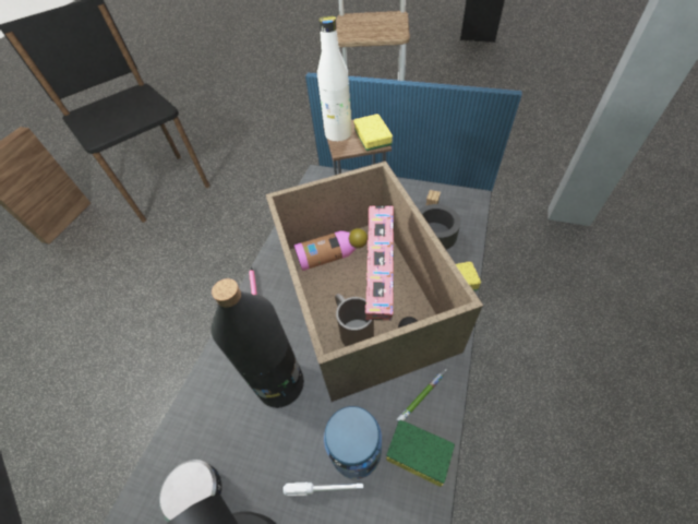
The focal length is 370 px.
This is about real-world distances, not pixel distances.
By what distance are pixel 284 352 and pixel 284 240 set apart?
21.2cm

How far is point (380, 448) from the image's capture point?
1.732 ft

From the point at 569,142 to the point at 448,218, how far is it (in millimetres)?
1752

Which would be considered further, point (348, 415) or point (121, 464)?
point (121, 464)

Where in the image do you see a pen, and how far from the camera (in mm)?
(421,396), 644 mm

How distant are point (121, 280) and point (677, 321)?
2.355 metres

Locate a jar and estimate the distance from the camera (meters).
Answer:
[353,442], 0.516 meters

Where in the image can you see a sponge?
(373, 132)

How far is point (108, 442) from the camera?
4.277 ft

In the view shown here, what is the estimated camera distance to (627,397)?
128.1 centimetres

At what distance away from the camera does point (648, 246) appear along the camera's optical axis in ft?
5.465

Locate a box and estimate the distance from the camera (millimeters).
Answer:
(380,263), 652 millimeters

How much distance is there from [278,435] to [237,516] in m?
0.128

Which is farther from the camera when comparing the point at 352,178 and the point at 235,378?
the point at 352,178

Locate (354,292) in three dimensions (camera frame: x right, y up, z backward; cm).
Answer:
(1.3, -6.4, -79.3)

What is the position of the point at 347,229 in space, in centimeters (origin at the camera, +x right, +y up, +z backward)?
(-0.4, 7.7, -89.4)

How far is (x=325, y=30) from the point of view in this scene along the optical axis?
0.669 m

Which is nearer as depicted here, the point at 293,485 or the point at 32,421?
the point at 293,485

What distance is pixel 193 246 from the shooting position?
184.8 cm

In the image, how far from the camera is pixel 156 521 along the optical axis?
56.7 centimetres

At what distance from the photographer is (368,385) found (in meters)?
0.658
